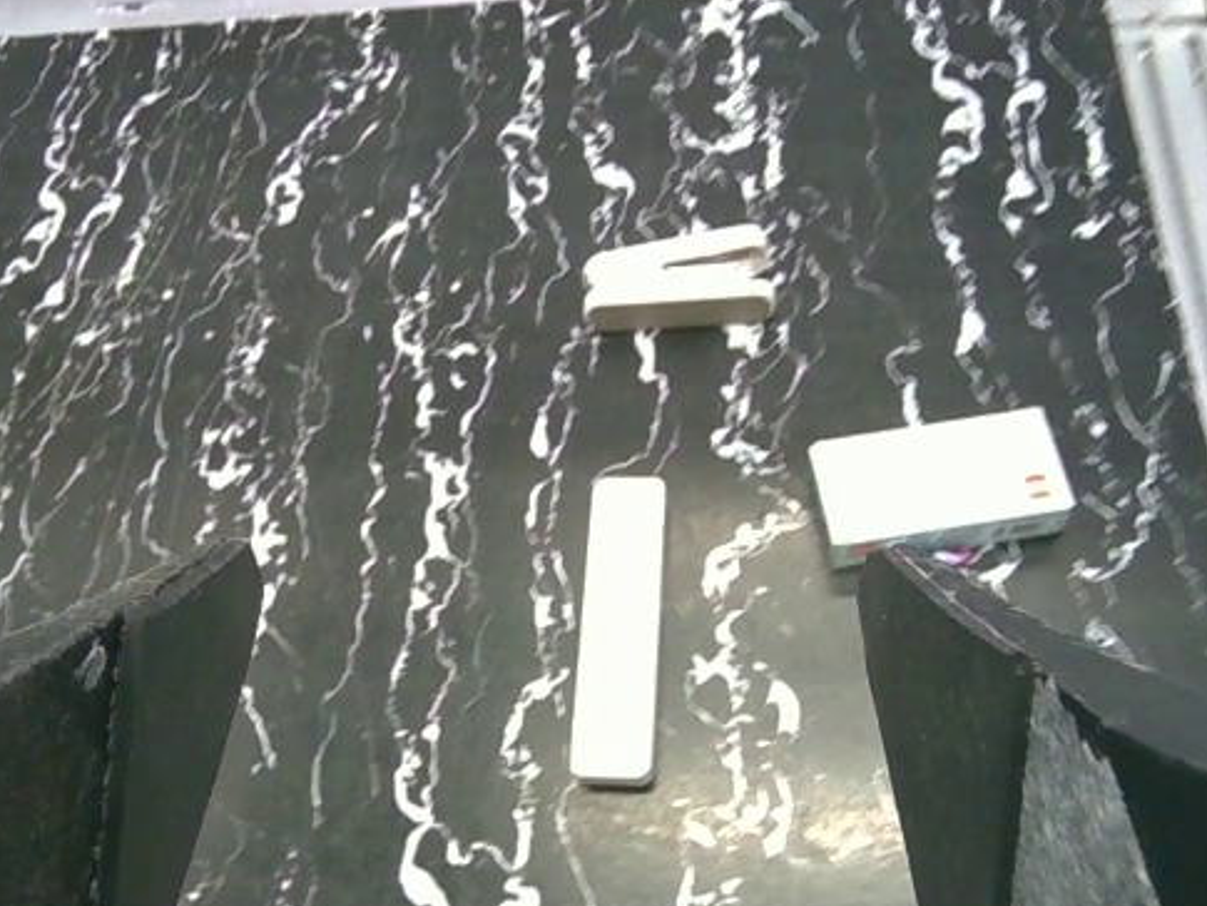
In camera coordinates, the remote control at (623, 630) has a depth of 51.2 centimeters.
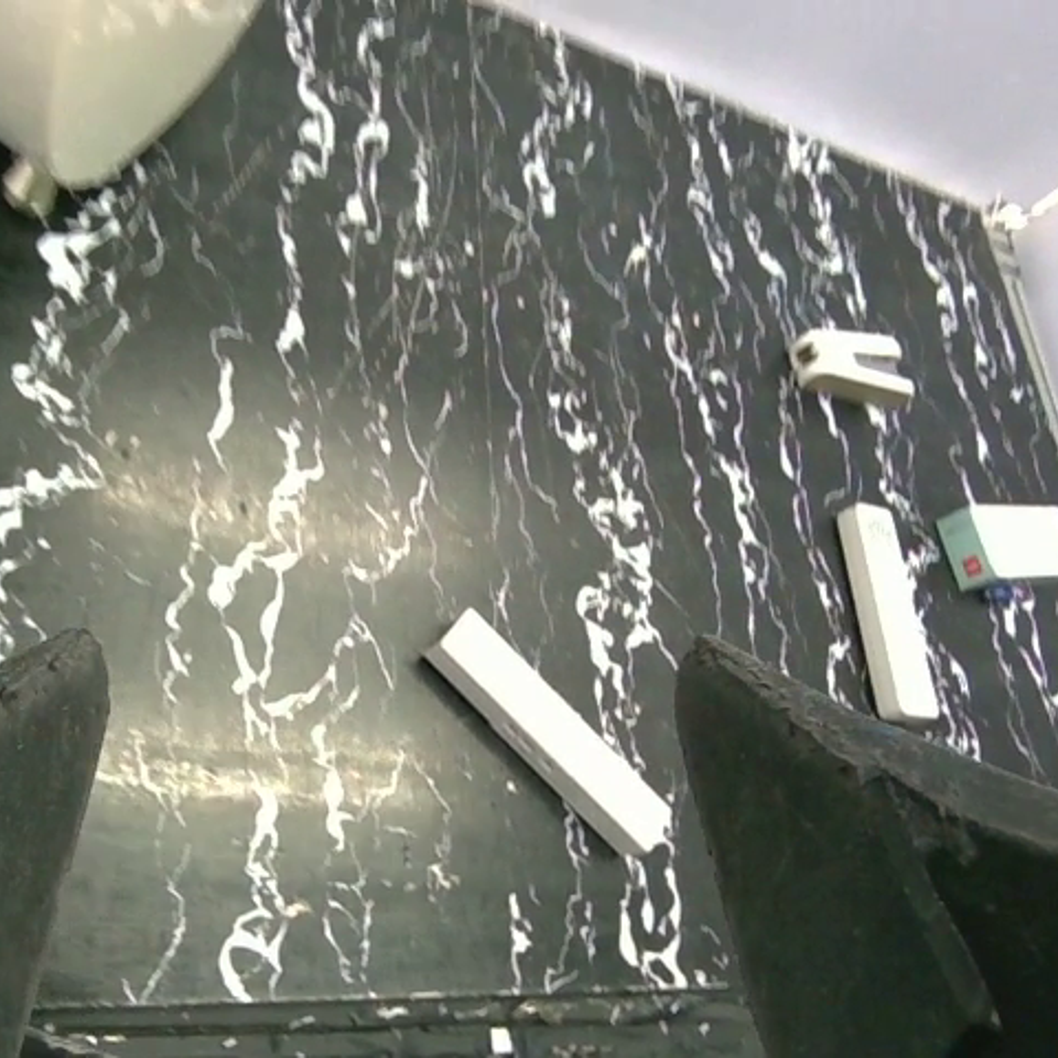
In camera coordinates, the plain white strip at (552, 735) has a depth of 48.3 centimeters.
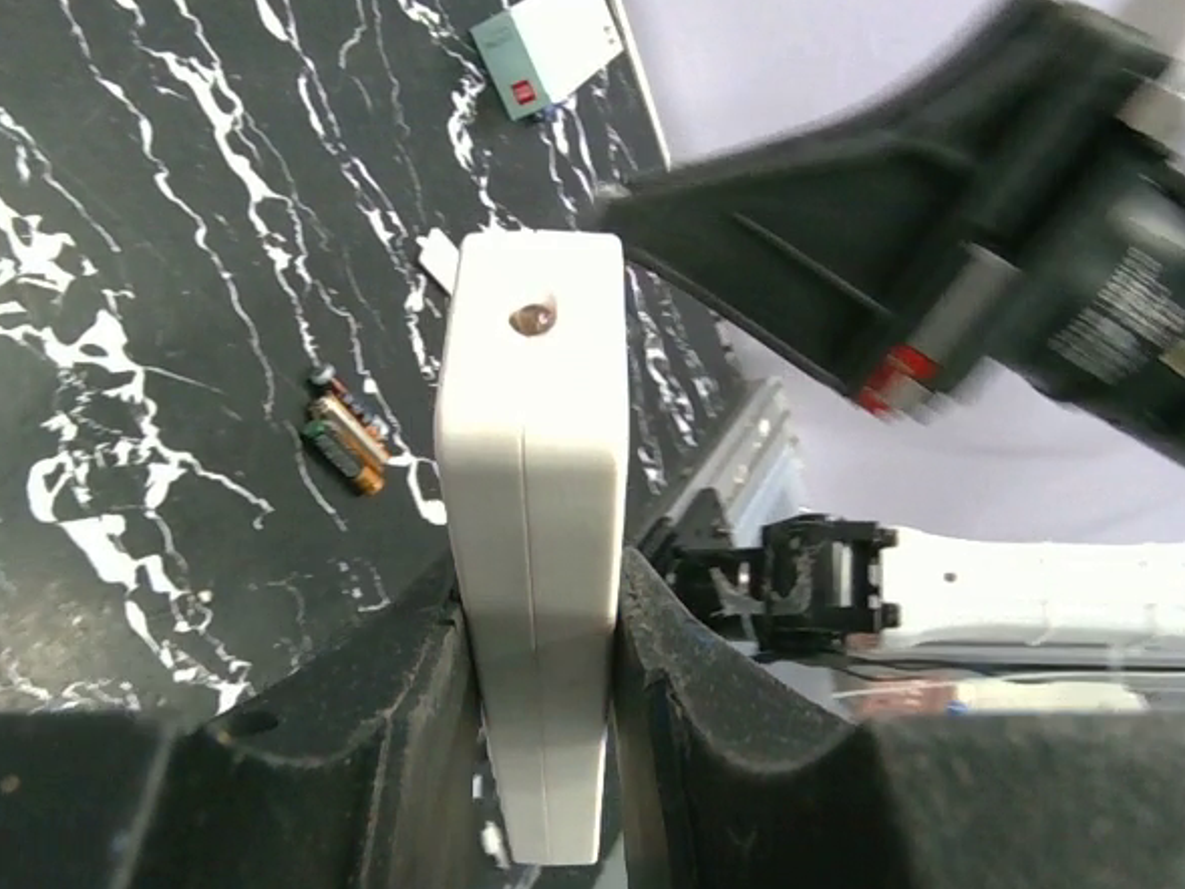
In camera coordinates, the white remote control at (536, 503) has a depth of 8.9 centimeters.
